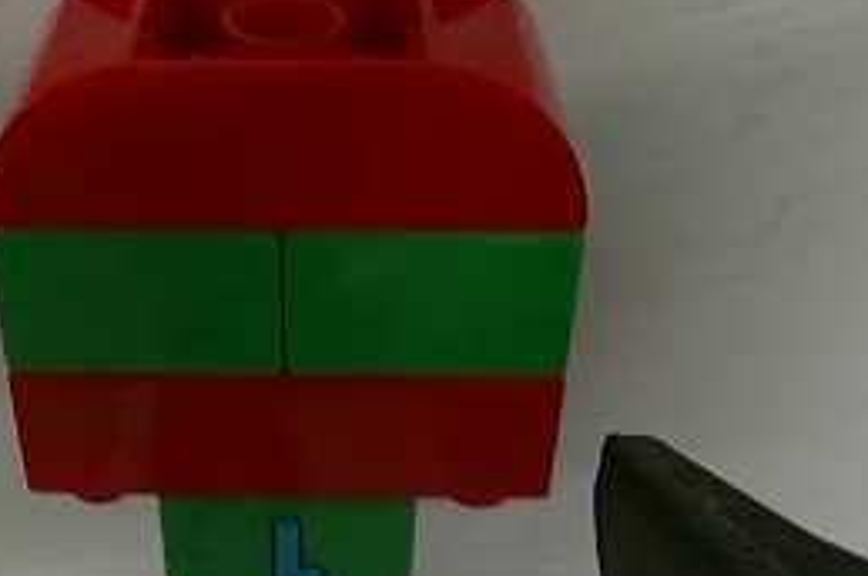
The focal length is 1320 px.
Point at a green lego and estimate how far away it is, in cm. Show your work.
Position in the image: (377, 303)
Edge pixels: (286, 304), (574, 304)
Apparent span = 574 - 286 = 288 px
Real span ≈ 3.1 cm
Distance = focal length · real span / apparent span = 1320 · 3.1 / 288 = 14.2 cm
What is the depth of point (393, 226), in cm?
13.5
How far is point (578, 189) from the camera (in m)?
0.132
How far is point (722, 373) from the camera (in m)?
0.184
